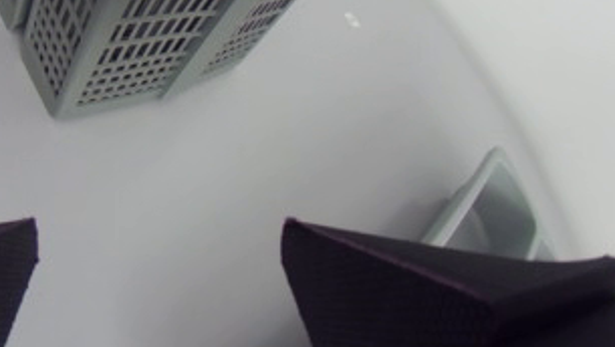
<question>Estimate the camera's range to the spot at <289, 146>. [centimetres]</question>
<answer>30.6 cm</answer>
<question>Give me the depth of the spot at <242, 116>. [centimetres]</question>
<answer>29.0 cm</answer>
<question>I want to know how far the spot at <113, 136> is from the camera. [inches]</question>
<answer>8.8 in</answer>
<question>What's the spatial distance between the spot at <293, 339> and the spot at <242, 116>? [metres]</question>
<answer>0.142 m</answer>
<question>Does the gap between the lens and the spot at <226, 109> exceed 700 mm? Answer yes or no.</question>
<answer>no</answer>
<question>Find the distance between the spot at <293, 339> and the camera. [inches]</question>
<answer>9.5 in</answer>
